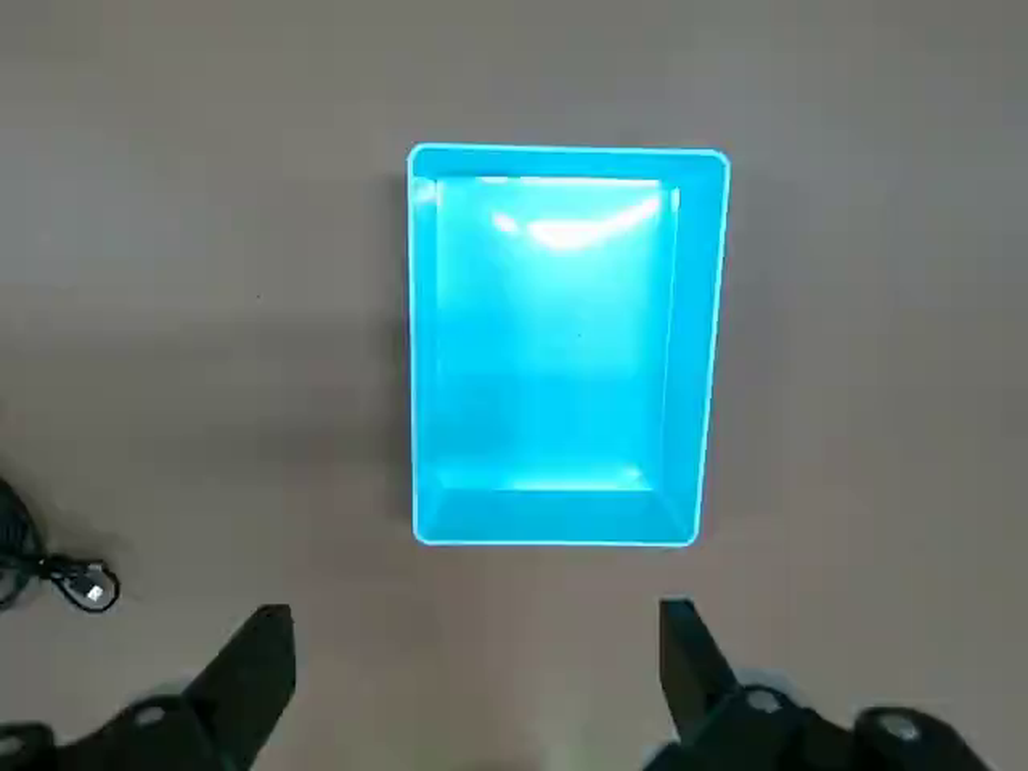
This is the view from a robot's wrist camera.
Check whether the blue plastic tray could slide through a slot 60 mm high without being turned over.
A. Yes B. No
B
